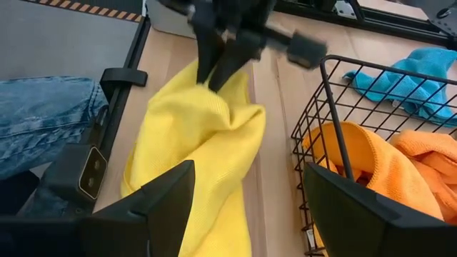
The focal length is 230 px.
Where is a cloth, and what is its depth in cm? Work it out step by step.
Pixel: (203, 126)
Edges: (131, 153), (250, 166)
Size in pixels = sqrt((250 - 131)^2 + (166 - 153)^2) = 120 px
Actual size ≈ 12.2 cm
Depth = focal length * actual size / size in pixels = 230 * 12.2 / 120 = 23.4 cm
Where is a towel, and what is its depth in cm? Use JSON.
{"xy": [429, 61], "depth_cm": 42.3}
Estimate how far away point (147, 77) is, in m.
0.339
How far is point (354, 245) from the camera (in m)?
0.070
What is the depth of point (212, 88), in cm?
22.4
